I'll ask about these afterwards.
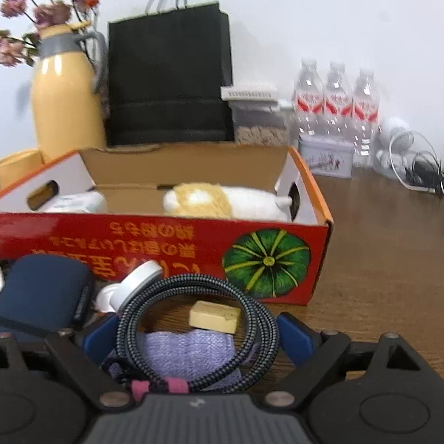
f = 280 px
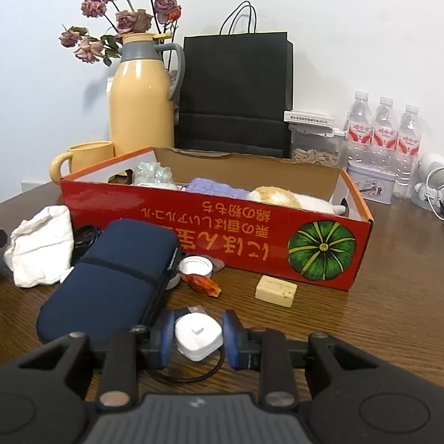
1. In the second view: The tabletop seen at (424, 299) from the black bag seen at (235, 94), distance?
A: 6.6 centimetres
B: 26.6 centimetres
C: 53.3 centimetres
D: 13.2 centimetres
C
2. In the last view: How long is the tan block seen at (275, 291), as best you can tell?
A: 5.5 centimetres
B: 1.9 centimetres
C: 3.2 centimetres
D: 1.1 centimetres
C
